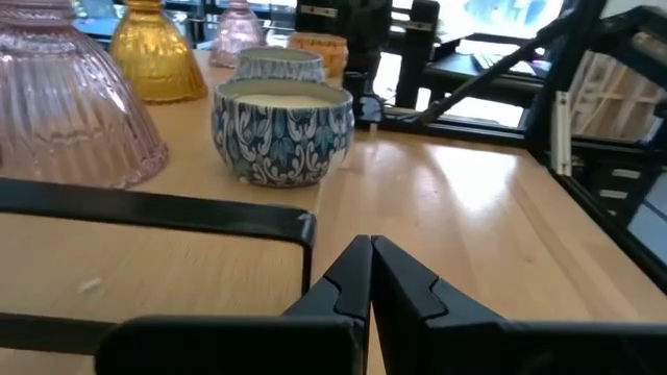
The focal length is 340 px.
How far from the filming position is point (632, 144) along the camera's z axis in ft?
2.143

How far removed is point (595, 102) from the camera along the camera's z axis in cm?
296.8

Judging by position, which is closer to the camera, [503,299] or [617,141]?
[503,299]

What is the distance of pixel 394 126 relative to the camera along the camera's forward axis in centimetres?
65.6

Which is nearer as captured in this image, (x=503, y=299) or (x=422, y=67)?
(x=503, y=299)

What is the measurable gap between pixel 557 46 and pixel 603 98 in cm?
312.6

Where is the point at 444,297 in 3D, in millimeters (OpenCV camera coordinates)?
(21, 21, 65)

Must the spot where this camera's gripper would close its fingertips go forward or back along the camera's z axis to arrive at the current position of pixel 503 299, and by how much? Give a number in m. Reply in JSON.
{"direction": "forward", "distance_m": 0.189}

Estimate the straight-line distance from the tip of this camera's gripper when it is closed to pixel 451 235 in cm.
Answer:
29.4

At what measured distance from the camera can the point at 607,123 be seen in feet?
9.854

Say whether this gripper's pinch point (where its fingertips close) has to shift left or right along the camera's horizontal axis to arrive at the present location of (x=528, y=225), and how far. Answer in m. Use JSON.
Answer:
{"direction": "right", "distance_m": 0.225}

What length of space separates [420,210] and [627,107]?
356.4 centimetres

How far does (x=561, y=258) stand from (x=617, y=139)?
486 millimetres

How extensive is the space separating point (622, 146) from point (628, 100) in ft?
10.080

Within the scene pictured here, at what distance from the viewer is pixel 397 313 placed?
71mm

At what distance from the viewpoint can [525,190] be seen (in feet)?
1.617

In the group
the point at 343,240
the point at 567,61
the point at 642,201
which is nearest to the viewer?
the point at 343,240

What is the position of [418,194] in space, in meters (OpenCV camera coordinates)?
(0.110, 0.004, 0.454)

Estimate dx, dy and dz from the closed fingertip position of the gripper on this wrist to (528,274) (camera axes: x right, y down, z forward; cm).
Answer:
(18.0, 6.3, 22.2)

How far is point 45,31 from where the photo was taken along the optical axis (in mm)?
232

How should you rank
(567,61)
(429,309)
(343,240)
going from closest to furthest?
(429,309) < (343,240) < (567,61)

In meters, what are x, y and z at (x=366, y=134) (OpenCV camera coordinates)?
(0.055, -0.105, 0.631)

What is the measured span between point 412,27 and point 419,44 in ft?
0.082

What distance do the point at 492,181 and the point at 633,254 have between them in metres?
0.185

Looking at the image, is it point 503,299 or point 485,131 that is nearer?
point 503,299

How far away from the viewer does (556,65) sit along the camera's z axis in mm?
572

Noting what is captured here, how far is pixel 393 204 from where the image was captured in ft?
1.390
